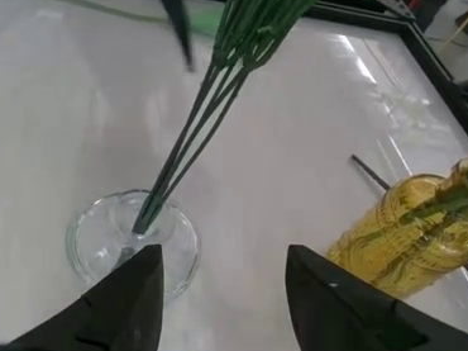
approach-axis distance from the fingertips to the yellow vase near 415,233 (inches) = 5.3
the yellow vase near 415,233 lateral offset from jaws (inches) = right 5.2
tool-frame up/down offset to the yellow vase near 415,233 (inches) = down 2.2
